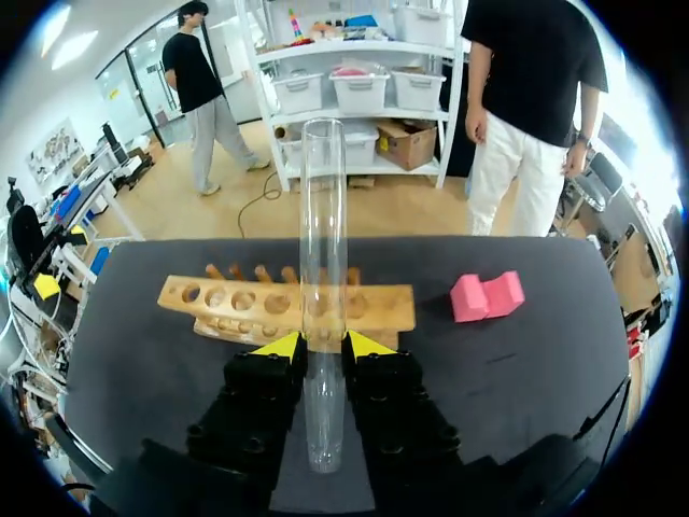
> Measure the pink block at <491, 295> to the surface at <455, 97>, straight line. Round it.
1.30 m
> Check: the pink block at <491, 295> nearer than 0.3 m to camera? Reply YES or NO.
YES
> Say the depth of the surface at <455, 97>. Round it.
0.94 m
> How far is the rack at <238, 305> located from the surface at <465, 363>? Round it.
0.24 m
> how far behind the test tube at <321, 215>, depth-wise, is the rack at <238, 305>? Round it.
0.07 m
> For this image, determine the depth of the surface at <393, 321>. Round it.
0.15 m
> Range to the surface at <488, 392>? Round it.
0.17 m
